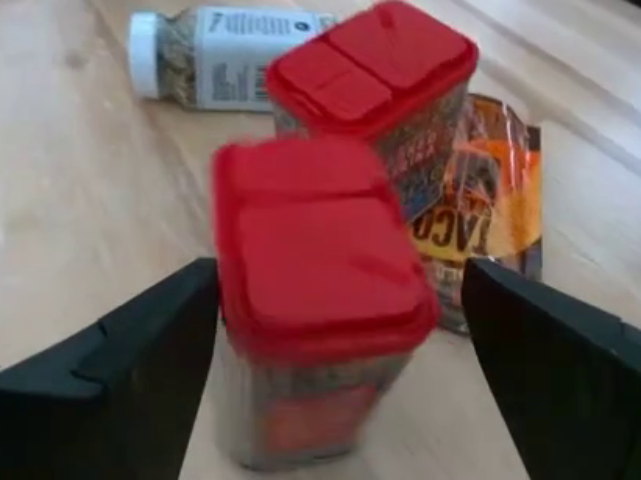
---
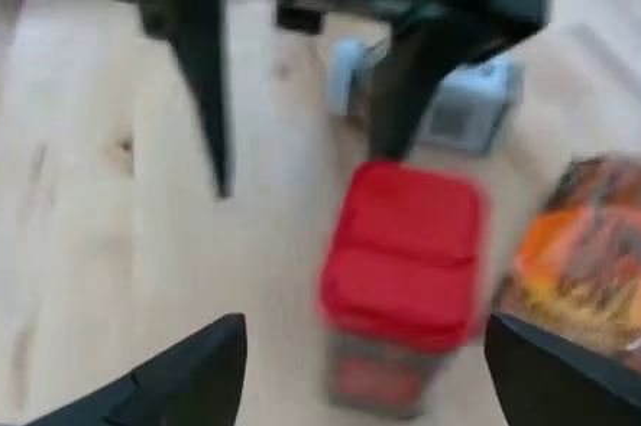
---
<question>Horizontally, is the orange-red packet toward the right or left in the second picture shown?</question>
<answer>Right.</answer>
